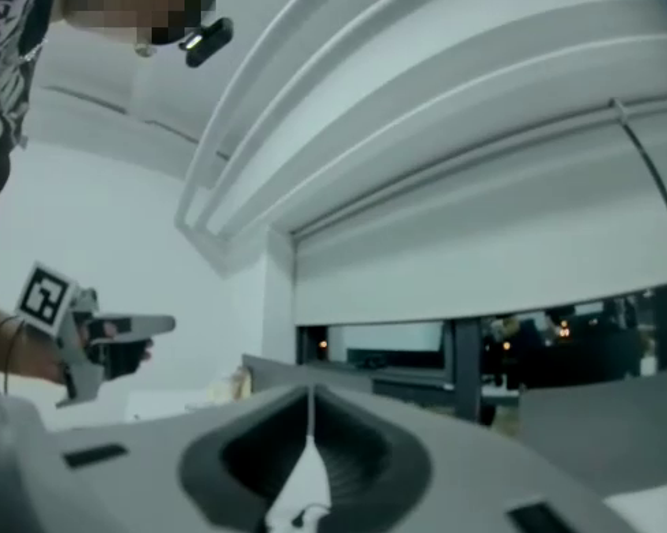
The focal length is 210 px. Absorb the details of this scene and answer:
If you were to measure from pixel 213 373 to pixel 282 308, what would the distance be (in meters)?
0.965

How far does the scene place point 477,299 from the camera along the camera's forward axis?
605 millimetres

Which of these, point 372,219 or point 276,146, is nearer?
point 372,219

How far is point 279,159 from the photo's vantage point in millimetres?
1094

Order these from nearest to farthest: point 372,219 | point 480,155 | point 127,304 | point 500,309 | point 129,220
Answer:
point 500,309 < point 480,155 < point 372,219 < point 127,304 < point 129,220

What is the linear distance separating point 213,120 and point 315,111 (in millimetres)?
494

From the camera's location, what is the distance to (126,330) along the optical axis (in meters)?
0.158

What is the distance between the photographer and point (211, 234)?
5.754 feet

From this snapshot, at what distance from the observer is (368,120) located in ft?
2.673

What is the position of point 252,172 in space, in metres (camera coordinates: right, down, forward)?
(-0.569, -0.686, 1.360)

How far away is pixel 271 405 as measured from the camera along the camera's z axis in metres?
0.079

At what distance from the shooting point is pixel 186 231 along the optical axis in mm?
1582

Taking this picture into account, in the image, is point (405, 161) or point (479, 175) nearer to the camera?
point (479, 175)

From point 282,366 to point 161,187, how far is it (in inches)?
76.15

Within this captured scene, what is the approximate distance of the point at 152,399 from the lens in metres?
0.662

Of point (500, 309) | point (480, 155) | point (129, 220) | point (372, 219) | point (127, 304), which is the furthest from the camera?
point (129, 220)

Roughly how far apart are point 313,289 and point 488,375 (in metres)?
0.914

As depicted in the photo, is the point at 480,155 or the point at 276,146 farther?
the point at 276,146

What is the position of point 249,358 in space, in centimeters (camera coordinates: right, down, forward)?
(-42.5, 46.9, 92.8)

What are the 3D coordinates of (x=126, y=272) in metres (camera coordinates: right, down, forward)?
(-1.561, 0.006, 1.120)

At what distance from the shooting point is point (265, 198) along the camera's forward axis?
1.314 m

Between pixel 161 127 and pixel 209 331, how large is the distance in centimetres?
230.7

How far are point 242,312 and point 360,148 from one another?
118.4 centimetres
